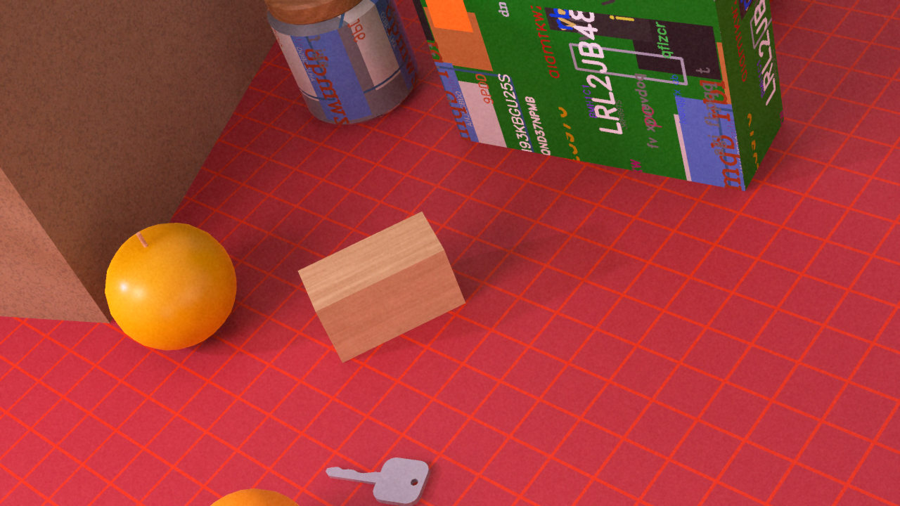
**Would you mind estimating how wide the block near (382, 287) is? [cm]**
7.7 cm

**For this image, determine the depth of the block near (382, 287). [cm]**
69.6 cm

